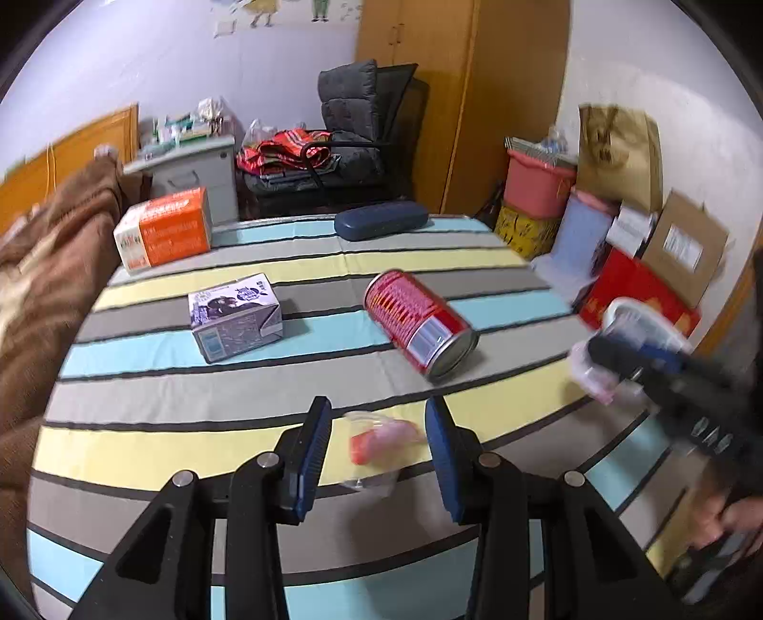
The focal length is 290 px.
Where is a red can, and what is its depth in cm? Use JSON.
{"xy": [417, 319], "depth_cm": 19.5}
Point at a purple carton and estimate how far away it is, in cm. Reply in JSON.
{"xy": [237, 317], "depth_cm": 19.2}
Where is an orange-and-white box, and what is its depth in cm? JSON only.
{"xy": [165, 229], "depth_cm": 26.7}
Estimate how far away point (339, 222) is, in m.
0.352
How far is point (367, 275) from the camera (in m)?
0.307
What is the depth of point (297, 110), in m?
1.074
